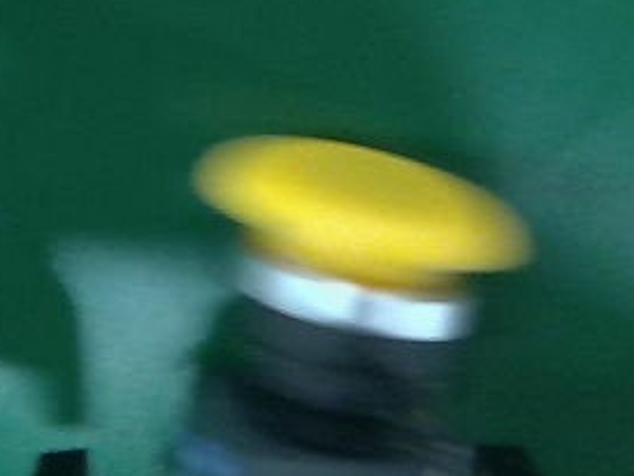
Input: 40 mm wide hole, the yellow button pass or not
(yes/no)
Output: Yes.
Input: What's the biggest dimension of the yellow button in mm?
Output: 55 mm.
Input: Depth of the yellow button from the viewer in mm?
Output: 156 mm.
